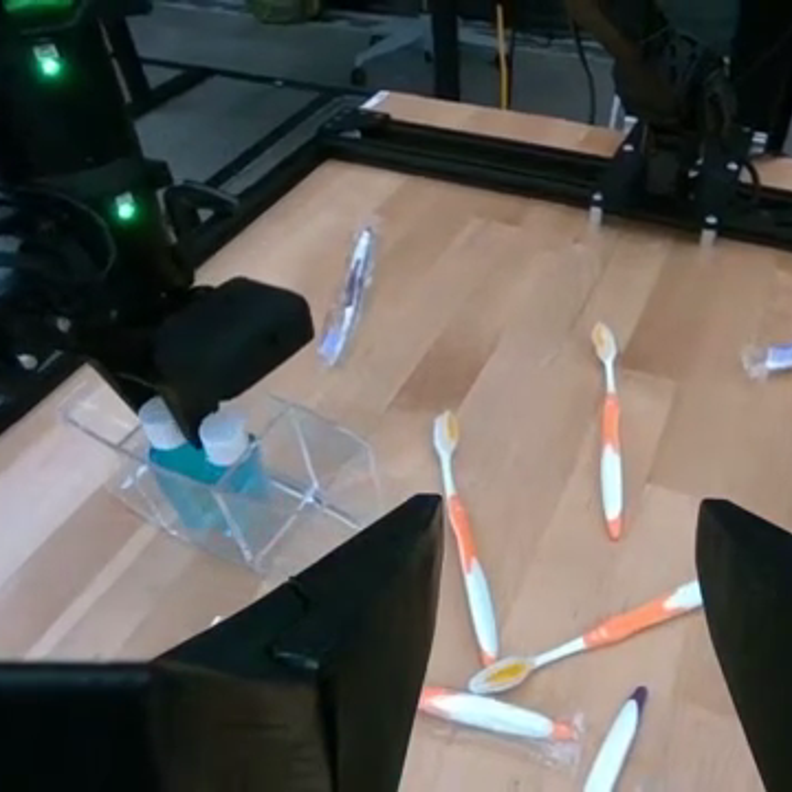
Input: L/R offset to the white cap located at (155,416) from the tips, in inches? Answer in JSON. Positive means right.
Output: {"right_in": -7.4}
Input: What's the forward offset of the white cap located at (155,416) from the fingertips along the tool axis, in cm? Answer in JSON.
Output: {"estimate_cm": 23.8}
